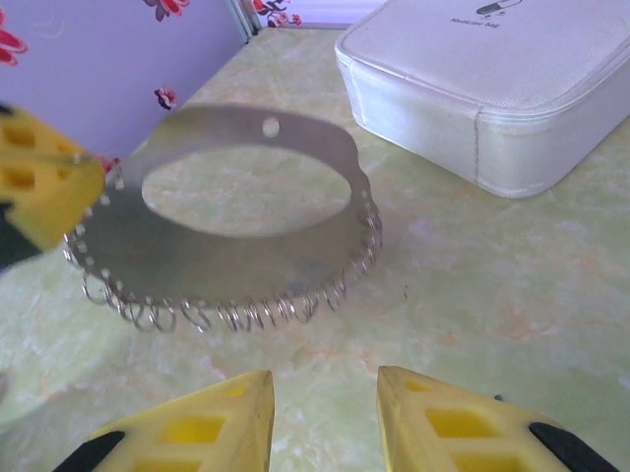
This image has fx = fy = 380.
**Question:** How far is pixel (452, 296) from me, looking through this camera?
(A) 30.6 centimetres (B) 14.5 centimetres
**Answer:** (A)

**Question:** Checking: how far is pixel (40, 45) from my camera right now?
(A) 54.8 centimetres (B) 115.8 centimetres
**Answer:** (A)

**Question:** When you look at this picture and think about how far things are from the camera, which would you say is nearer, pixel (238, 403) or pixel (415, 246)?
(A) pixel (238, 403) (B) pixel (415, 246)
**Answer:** (A)

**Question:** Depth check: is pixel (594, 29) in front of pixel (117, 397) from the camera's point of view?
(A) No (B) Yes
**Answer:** (B)

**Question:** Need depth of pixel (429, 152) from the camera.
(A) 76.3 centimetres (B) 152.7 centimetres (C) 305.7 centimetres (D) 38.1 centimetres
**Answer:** (D)

